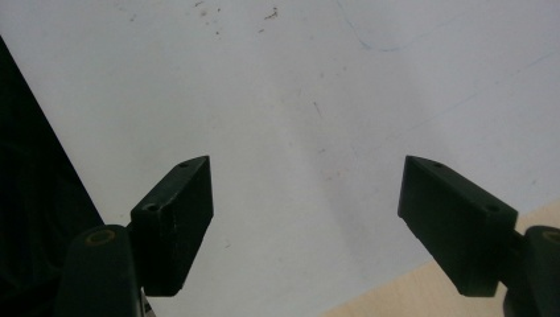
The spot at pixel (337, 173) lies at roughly 0.270 metres from the camera.
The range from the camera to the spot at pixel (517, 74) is 0.260 metres.
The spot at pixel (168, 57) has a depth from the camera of 0.269 metres.
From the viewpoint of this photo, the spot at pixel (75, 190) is 0.295 metres away.
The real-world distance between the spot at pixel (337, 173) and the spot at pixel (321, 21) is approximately 0.141 metres.
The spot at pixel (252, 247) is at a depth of 0.276 metres.
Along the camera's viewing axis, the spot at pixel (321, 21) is 0.263 metres out.
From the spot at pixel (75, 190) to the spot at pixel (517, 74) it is 0.444 metres.
